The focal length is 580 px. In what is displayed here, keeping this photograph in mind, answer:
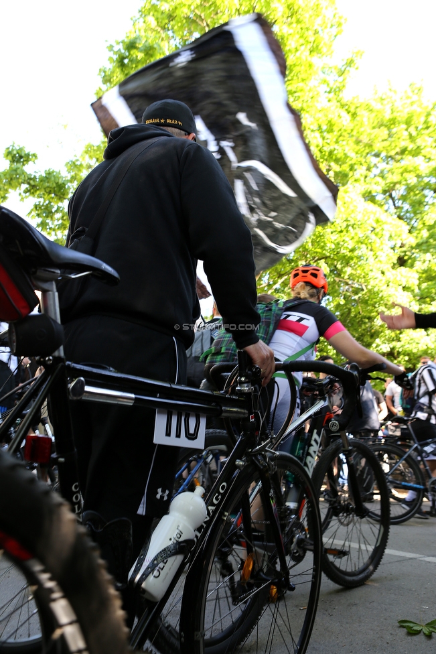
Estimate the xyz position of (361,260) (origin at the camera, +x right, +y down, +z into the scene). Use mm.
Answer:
(3534, -1643, 14281)

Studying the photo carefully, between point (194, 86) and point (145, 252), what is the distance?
12.7 feet

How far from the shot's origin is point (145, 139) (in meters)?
2.24

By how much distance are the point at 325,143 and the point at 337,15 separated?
12.2 ft

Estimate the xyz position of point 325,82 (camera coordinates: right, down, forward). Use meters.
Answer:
(2.70, -6.17, 14.61)

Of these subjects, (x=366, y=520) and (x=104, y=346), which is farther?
(x=366, y=520)

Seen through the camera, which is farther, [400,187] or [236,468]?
[400,187]

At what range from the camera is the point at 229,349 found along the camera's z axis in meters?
3.54

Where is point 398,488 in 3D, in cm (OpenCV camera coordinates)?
(211, 189, 678)

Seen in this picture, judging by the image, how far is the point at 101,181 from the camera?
2.16m

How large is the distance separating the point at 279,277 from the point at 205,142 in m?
9.80

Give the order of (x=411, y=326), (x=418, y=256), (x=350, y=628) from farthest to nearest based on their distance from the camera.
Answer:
1. (x=418, y=256)
2. (x=411, y=326)
3. (x=350, y=628)

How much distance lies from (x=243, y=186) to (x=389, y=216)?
32.5ft

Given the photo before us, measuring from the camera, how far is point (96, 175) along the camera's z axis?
7.38 feet

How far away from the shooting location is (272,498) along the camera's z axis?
2.30m

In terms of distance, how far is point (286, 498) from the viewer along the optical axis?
2416 mm

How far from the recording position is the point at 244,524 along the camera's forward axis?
2.22 m

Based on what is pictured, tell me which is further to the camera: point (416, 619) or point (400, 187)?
point (400, 187)

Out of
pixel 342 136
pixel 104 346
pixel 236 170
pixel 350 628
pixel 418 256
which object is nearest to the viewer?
pixel 104 346

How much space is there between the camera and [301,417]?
3.22m

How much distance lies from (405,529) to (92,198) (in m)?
5.28

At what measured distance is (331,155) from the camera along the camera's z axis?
13.6 metres

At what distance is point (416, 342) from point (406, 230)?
306 centimetres
